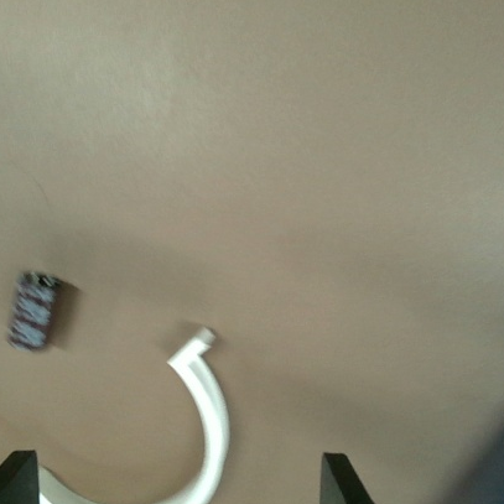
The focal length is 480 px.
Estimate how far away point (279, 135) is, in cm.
27.8
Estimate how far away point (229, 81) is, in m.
0.277
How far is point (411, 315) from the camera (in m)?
0.288
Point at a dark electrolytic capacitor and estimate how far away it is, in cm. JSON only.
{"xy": [36, 289], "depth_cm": 30.1}
